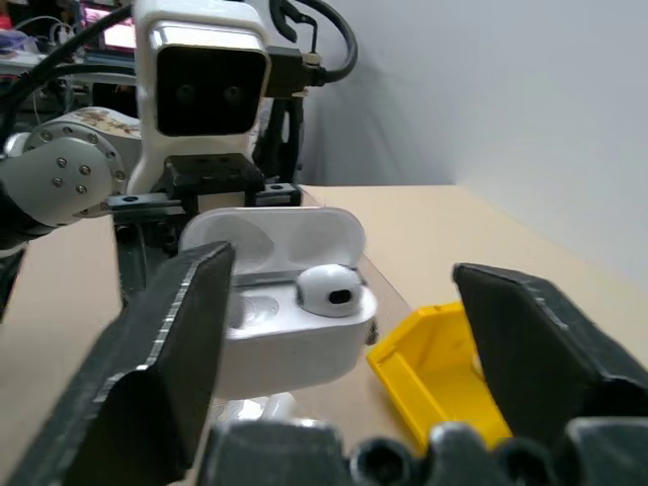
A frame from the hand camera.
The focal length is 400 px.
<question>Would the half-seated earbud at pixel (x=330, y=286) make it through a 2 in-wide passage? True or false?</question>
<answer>True</answer>
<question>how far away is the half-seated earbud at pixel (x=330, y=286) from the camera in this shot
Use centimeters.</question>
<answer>11.2 cm</answer>
